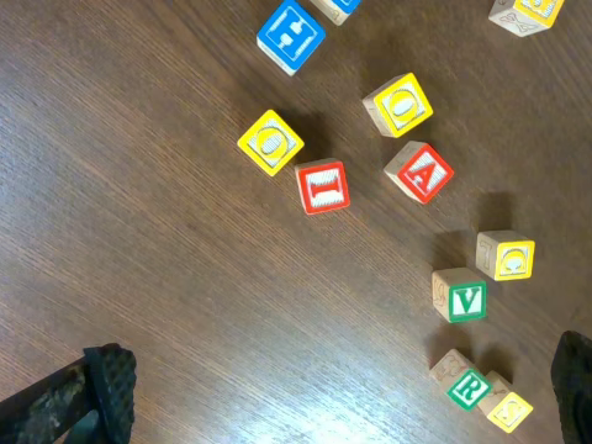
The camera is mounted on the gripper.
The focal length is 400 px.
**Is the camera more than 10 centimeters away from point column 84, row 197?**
Yes.

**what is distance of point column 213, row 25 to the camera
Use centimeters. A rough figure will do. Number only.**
26

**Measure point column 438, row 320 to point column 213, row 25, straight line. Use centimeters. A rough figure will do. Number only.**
28

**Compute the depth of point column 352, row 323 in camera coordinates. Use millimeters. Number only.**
319

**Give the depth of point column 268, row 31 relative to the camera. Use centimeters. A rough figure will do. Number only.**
23

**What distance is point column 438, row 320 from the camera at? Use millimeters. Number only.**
324

